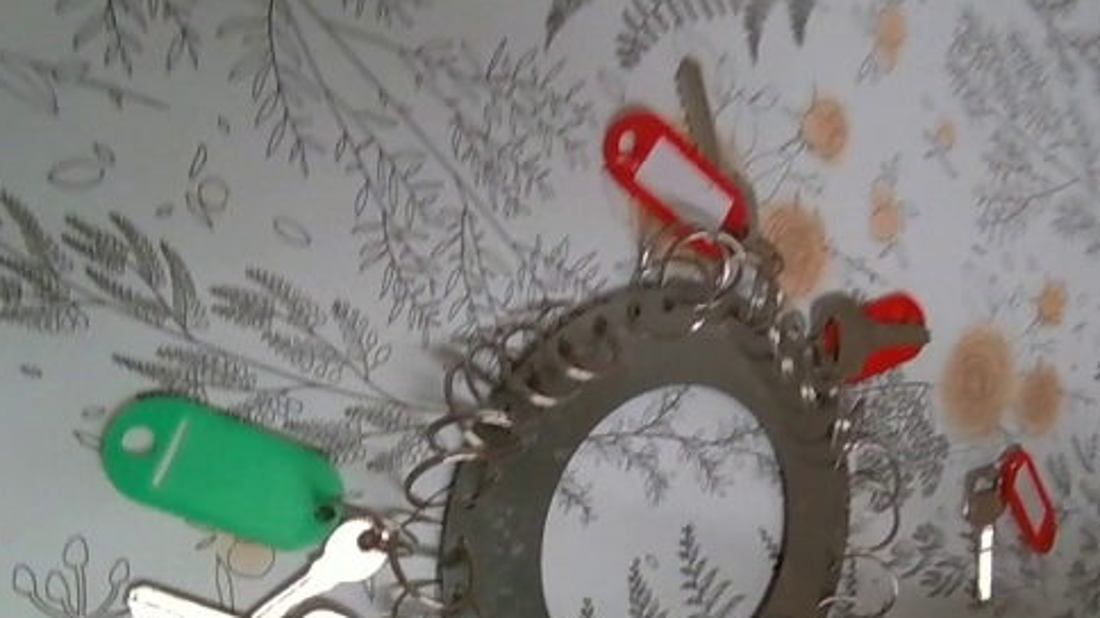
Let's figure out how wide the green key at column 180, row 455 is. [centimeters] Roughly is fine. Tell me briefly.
Best guess: 2 centimeters.

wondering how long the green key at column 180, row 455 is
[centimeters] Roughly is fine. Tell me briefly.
close to 5 centimeters

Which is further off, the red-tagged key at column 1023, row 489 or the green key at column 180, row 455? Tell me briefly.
The red-tagged key is deeper.

